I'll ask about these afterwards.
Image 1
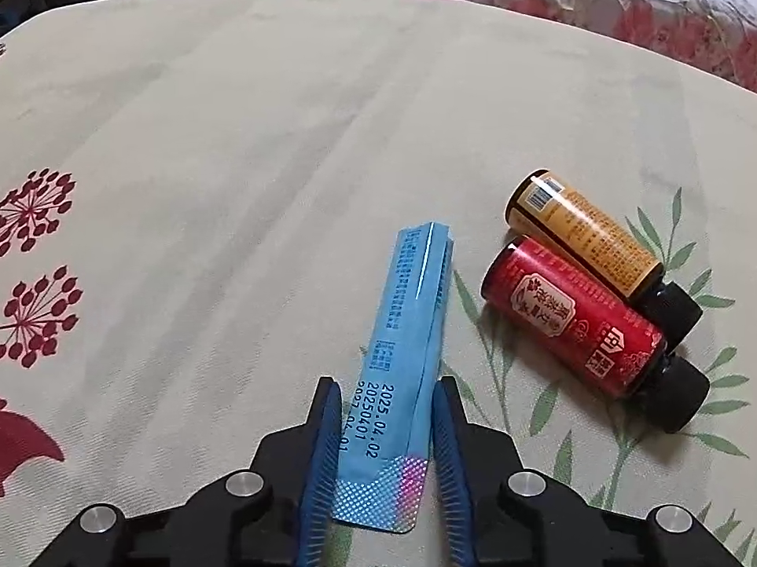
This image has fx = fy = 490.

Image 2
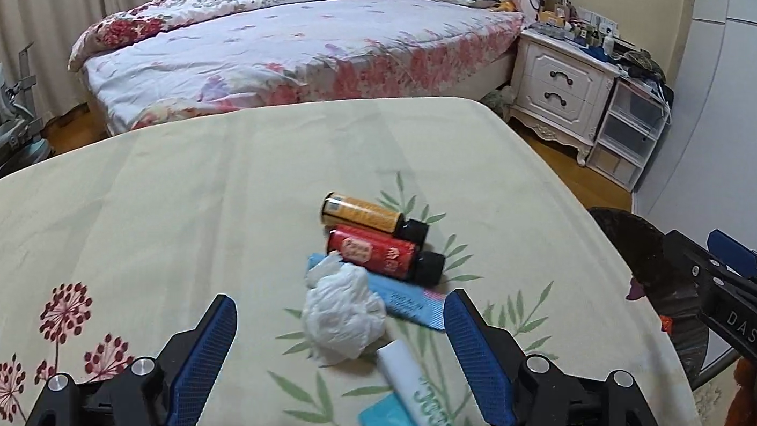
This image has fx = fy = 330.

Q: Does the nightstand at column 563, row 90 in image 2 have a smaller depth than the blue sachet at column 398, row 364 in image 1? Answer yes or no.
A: No
